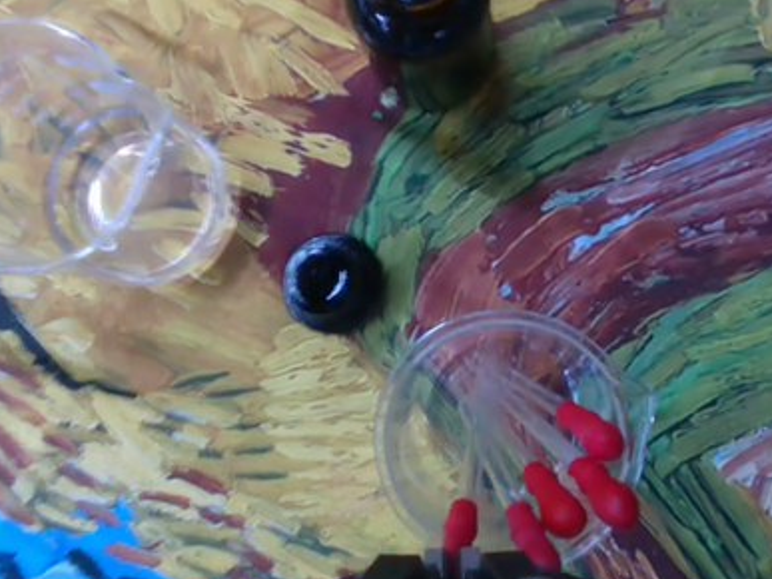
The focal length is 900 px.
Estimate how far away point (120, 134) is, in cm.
40.5
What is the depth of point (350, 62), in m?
0.40
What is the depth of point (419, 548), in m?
0.40
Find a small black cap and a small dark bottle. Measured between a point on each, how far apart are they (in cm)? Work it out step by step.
Small black cap: at (334, 286), depth ≈ 38.3 cm
Small dark bottle: at (417, 6), depth ≈ 30.5 cm
Difference in the image plane ≈ 10.0 cm
Depth difference = 38.3 - 30.5 = 7.8 cm
Total distance = √(difference in the image plane² + depth difference²) = √(10.0² + 7.8²) = 12.7 cm
